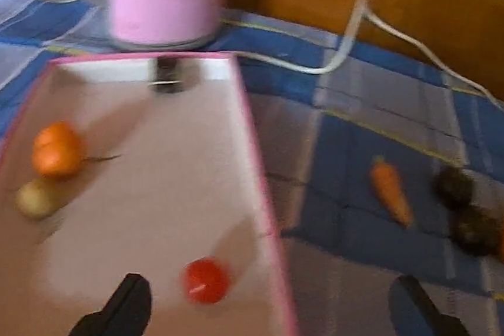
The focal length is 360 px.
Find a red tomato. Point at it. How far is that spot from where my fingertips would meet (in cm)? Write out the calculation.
Where the fingertips would meet: at (268, 273), depth ≈ 13.1 cm
Red tomato: at (206, 281), depth ≈ 18.4 cm
Forward = object depth - fingertip depth = 18.4 - 13.1 = 5.3 cm
Right of the fingertips ≈ -3.3 cm
Down from the fingertips ≈ 1.9 cm
Straight-line distance = √(forward² + right² + down²) = √(5.3² + (-3.3)² + 1.9²) = 6.5 cm
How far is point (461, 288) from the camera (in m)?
0.24
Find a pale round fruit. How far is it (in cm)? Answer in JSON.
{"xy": [37, 197], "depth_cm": 20.1}
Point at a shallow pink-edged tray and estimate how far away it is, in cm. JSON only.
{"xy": [154, 190], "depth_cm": 24.6}
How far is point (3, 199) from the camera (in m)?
0.21
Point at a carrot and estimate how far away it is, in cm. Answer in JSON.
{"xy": [391, 190], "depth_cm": 28.0}
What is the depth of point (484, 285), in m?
0.24
